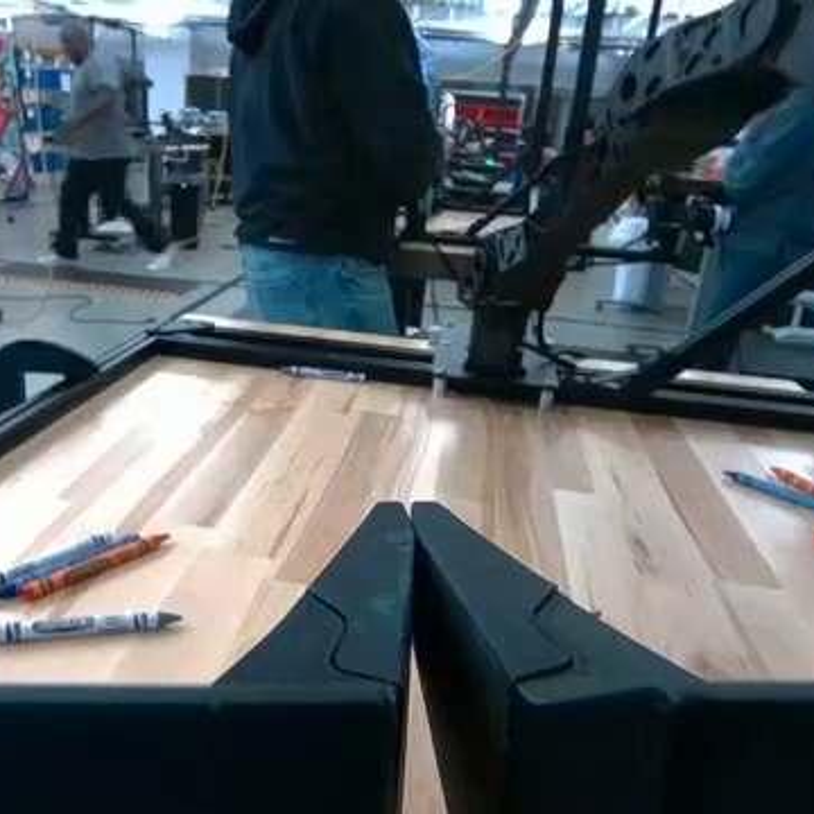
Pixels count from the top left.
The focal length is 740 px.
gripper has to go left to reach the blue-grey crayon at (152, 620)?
yep
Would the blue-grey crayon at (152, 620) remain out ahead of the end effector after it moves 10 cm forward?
yep
